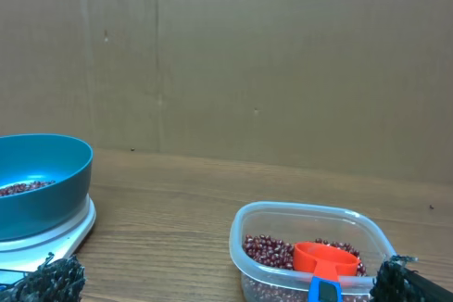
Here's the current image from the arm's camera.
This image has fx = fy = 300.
[request] remaining end effector advance to the bright orange-red plastic scoop (centimetres)?
[reply] 13.5
[request] Sideways distance, fingertips to the bright orange-red plastic scoop (centimetres)? Count right as positive.
[reply] +8.6
